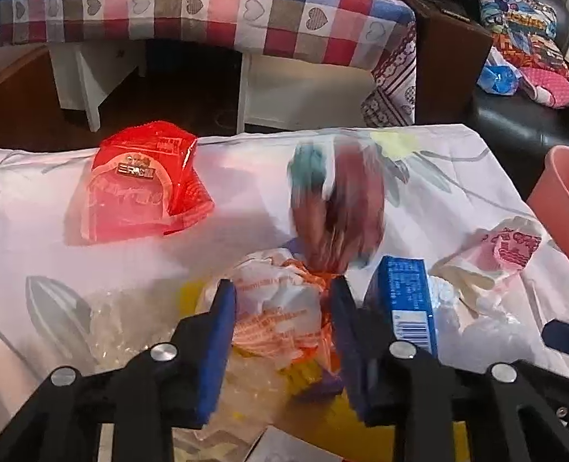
How far does the orange-and-white plastic bag near (280, 309) sit from the red bag near (145, 181)? No need to be exact.
~15 cm
I want to know how far the checked-cloth table near (198, 3) is from the camera. No need to be exact.
~68 cm
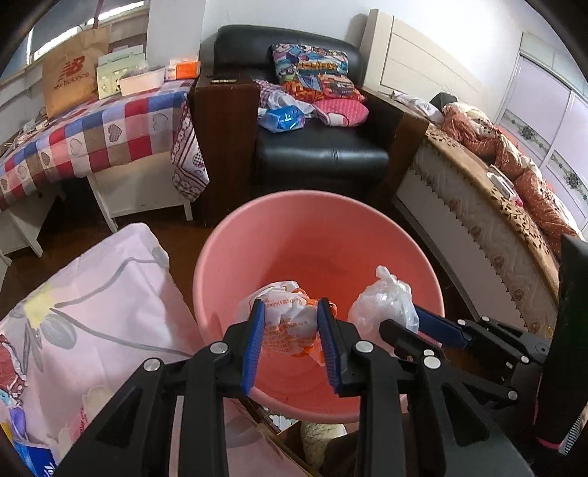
How far does the surface at (372, 233) sit from the smooth pink basin near (257, 235)? No need to be exact.
~13 cm
I want to know how far the surface at (363, 364) is from the camera. No need to be exact.
~7 cm
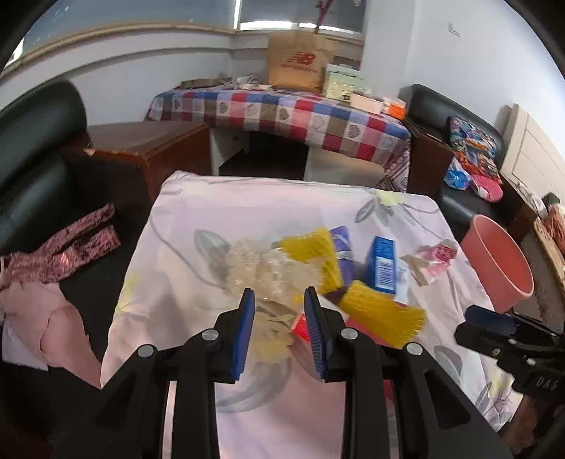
How far does the surface at (274, 371) sit from the trash near (345, 266)? No need to be exact.
~13 cm
I want to know how far the surface at (119, 264) is from the camera. No need to be exact.
~34 cm
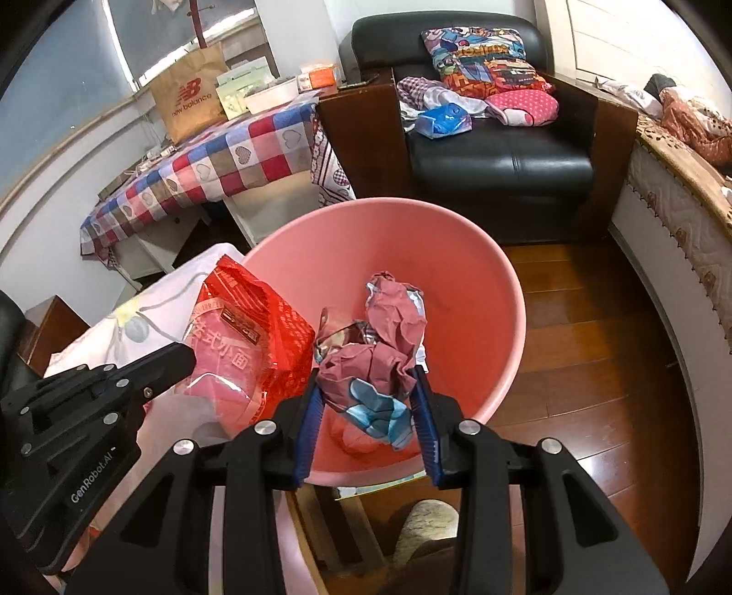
How far does the surface at (154, 321) sit from the crumpled paper wad near (375, 362)? No need to be exact.
~29 cm
I want to know how far the crumpled paper wad near (375, 362) is from the camera. No need to be exact.
~10 cm
